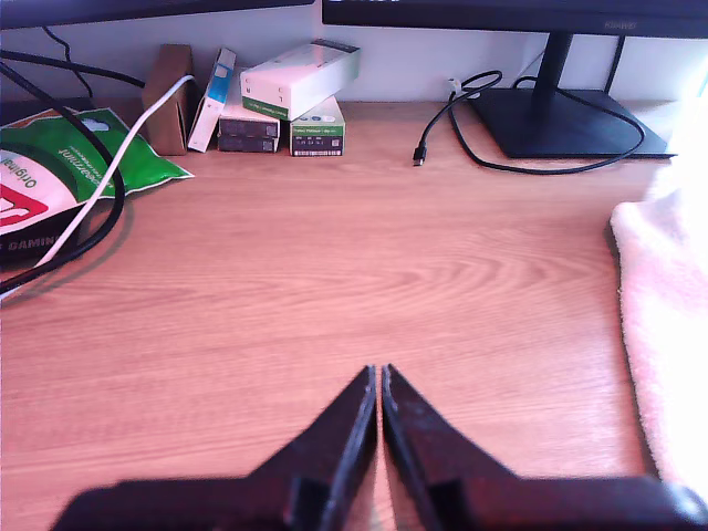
**How do the point at (446, 174) and the tea towel seen at (669, 333) compare, which is closer to the camera? Answer in a sentence.**
The tea towel seen at (669, 333) is closer.

**Which is farther away in this picture, the point at (516, 154) or the point at (518, 509)? Answer in a sentence.**
The point at (516, 154) is further.

**For this photo, is the point at (226, 248) or the point at (558, 149) closer to the camera? Tell me briefly.**
The point at (226, 248), I think.

**The point at (428, 175) or the point at (164, 283): which one is farther away from the camera? Answer in a sentence.**
The point at (428, 175) is further away.

**Could you tell me how far apart the point at (164, 283) and the tea towel seen at (669, 333) really are? (Unit: centimeters) Round it. Tell me briefly.**
Looks like 32 centimeters.

**Can you estimate how far the point at (558, 149) is from the point at (516, 154)? (Unit: centimeters) Round it. Tell me briefly.**
About 5 centimeters apart.

